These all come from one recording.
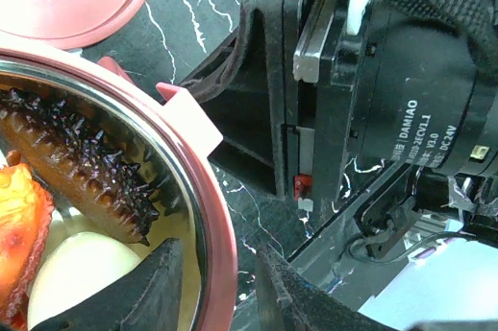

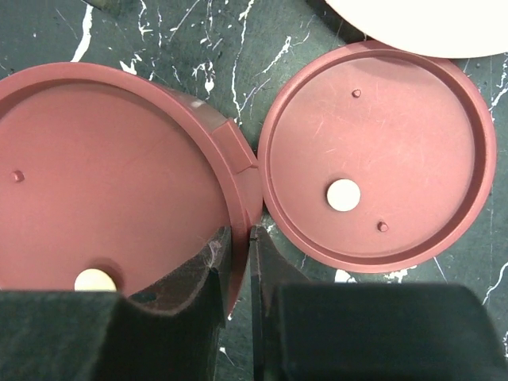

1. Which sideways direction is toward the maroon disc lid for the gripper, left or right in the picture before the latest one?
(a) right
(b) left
b
